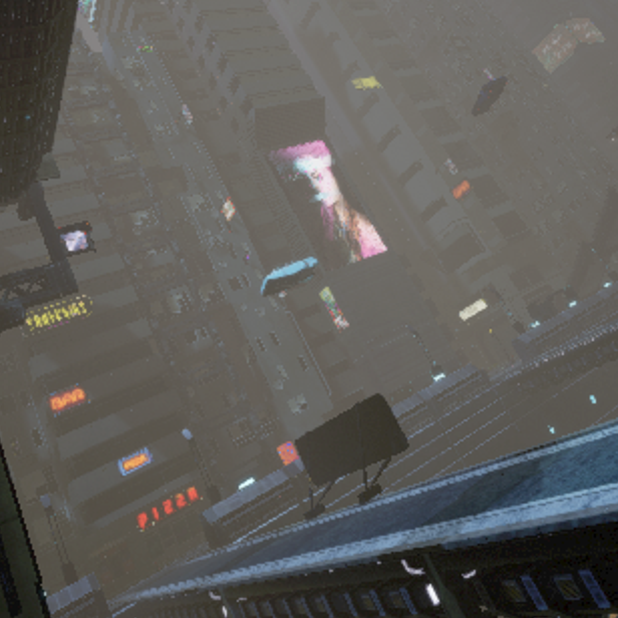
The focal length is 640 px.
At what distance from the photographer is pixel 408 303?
215 ft

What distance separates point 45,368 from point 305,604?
3387 cm

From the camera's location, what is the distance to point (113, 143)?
196 feet

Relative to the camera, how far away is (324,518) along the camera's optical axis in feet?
83.6

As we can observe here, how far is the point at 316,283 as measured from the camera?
64213 millimetres

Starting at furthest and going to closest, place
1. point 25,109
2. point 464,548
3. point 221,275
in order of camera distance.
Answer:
point 221,275 → point 25,109 → point 464,548

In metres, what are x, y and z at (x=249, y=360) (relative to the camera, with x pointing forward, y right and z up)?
(60.15, -5.51, -4.07)

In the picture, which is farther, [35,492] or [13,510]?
[35,492]

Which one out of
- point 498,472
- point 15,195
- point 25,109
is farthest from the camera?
point 15,195

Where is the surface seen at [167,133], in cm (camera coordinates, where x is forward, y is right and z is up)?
(6302, -1458, 1815)

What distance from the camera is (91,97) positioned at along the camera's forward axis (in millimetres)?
58469

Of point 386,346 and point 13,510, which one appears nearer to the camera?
point 13,510

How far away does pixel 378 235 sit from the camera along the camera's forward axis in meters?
68.2

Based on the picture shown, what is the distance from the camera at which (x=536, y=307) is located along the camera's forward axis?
61.4 m

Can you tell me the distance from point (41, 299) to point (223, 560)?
1367cm

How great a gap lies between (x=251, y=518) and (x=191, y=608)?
11.1m

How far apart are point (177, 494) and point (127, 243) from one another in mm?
21100

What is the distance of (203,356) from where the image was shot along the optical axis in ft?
189

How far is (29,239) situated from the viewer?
50.4 meters

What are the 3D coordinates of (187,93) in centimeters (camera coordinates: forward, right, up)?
(6839, -1373, 2438)

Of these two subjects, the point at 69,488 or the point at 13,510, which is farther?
the point at 69,488

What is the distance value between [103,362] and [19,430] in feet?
23.9

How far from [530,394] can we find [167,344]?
28373 millimetres
